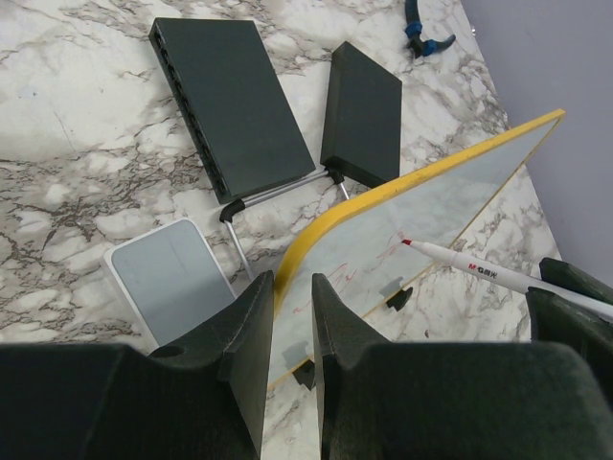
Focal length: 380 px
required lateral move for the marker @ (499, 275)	Right
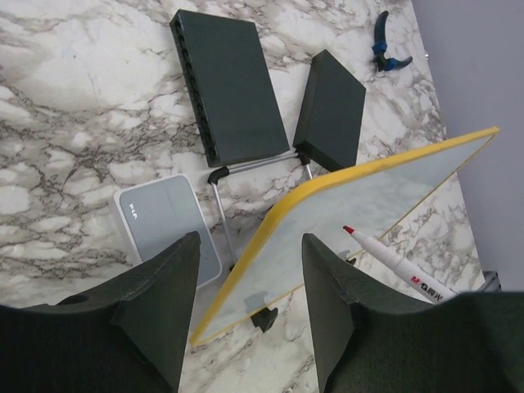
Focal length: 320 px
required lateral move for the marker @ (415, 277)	Right
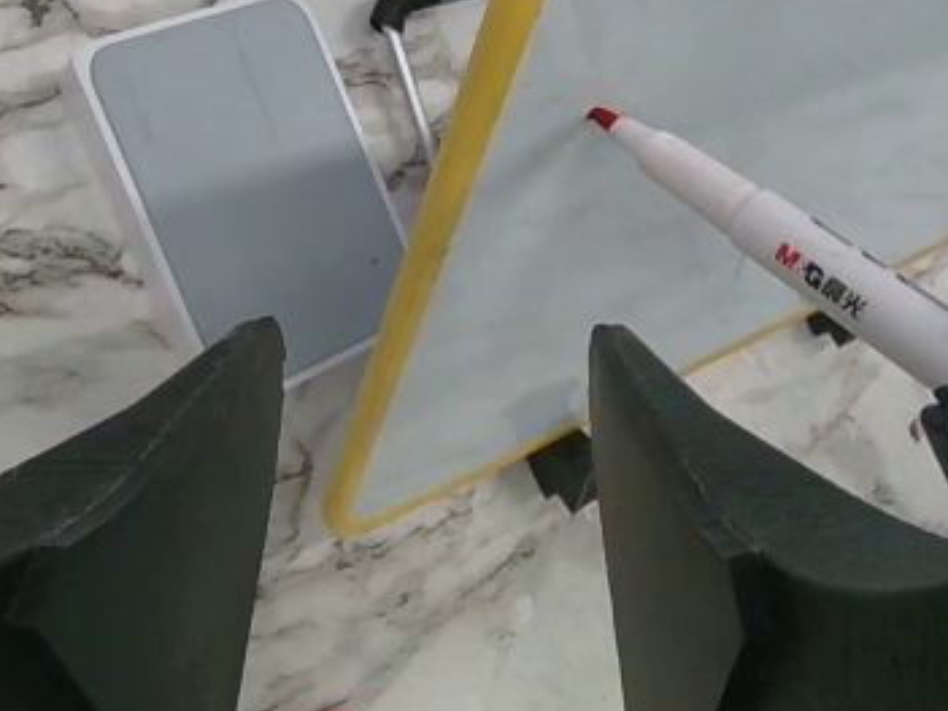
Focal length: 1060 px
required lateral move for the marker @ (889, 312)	Right
